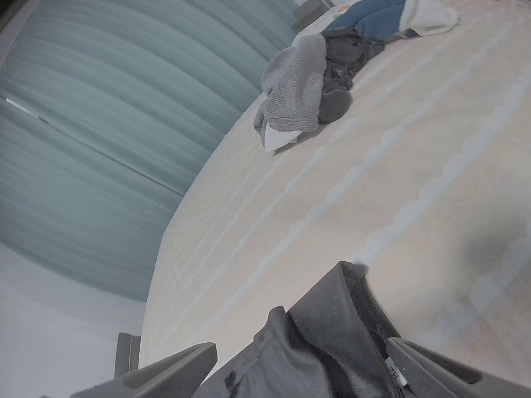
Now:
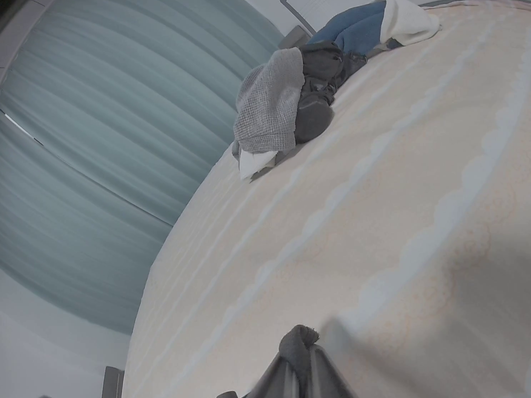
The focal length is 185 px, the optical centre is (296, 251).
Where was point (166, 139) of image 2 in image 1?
[177, 108]
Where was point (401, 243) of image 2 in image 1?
[396, 210]
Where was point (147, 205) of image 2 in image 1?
[158, 174]
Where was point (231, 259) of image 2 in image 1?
[263, 220]
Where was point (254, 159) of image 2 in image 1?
[280, 135]
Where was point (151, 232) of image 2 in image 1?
[161, 201]
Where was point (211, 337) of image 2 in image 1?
[248, 282]
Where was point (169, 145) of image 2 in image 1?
[180, 115]
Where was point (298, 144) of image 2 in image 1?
[320, 124]
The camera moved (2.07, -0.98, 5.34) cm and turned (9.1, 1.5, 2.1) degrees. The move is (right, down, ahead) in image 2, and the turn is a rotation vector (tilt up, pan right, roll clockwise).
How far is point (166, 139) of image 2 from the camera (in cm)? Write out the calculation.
Match in image 1: (177, 108)
Lens distortion: too large to triangulate
Depth ≈ 102.4 cm
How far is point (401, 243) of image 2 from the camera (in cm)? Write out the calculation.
Match in image 1: (396, 210)
Lens distortion: too large to triangulate
Depth ≈ 9.0 cm
